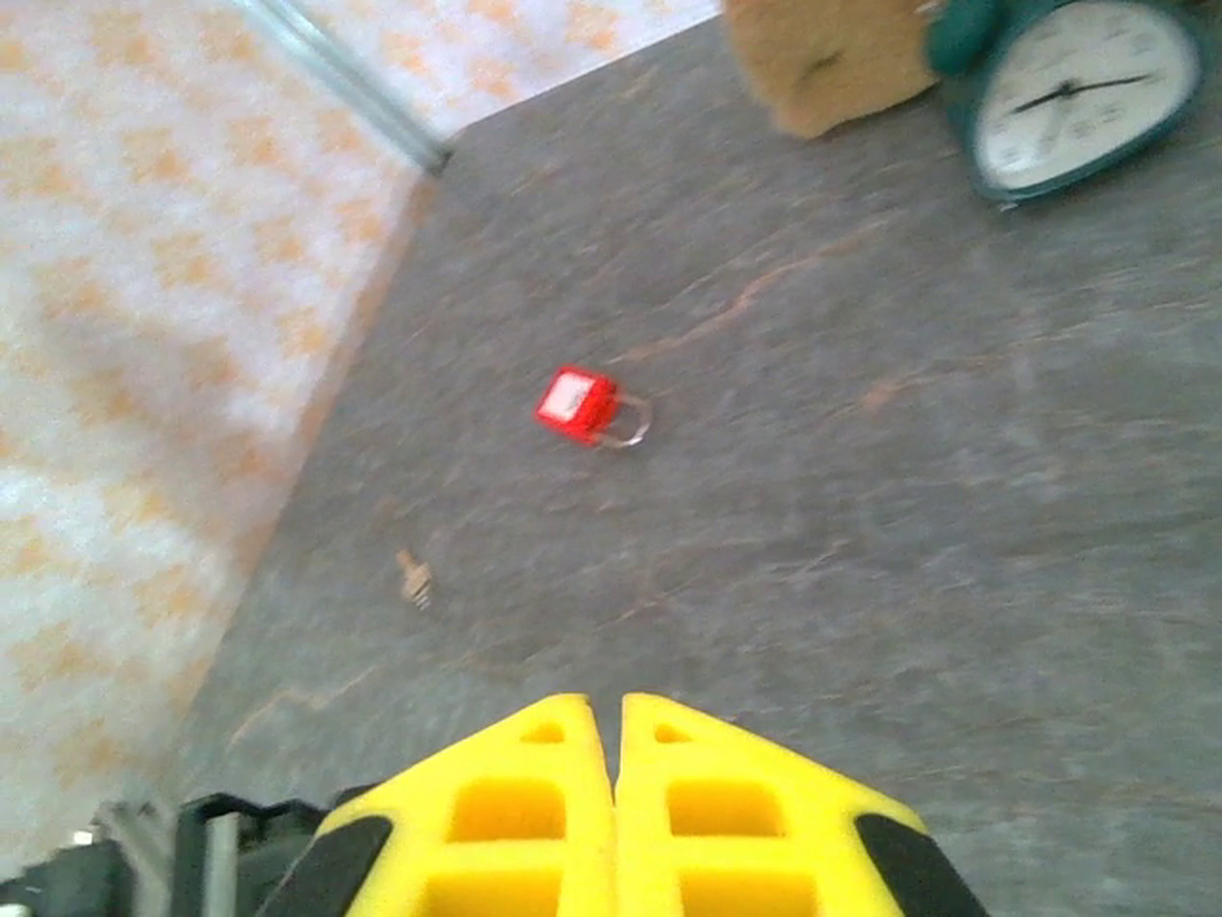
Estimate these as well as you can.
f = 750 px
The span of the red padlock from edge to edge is 42 mm.
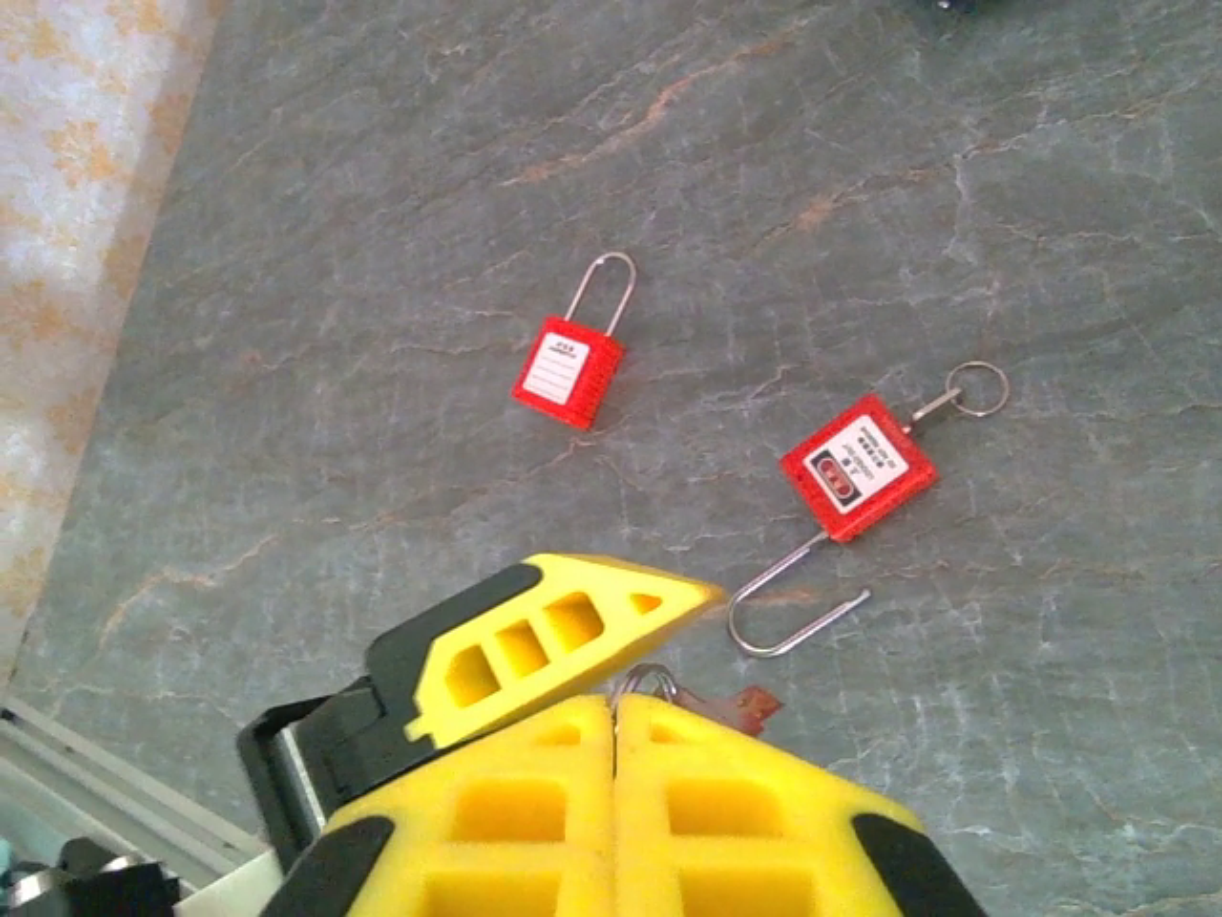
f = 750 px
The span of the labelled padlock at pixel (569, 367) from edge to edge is 41 mm.
